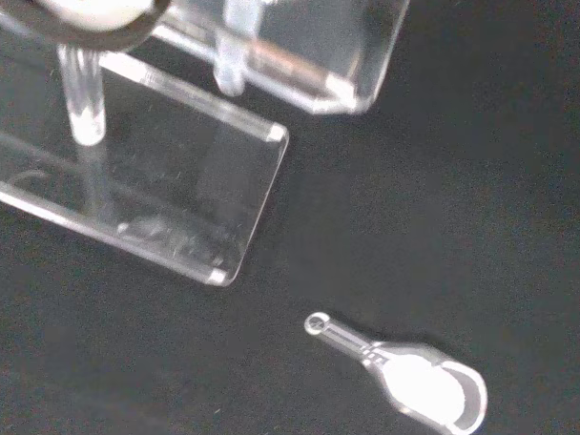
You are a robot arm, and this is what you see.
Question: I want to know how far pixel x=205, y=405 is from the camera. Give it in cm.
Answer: 28.7 cm.

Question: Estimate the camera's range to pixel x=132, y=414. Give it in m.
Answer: 0.277 m.

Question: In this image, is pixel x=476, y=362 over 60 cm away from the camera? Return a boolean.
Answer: False

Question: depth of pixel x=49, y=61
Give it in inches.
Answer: 12.5 in.

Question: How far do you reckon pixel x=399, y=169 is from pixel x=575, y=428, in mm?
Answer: 182 mm.

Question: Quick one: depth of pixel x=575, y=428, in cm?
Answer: 33.8 cm.

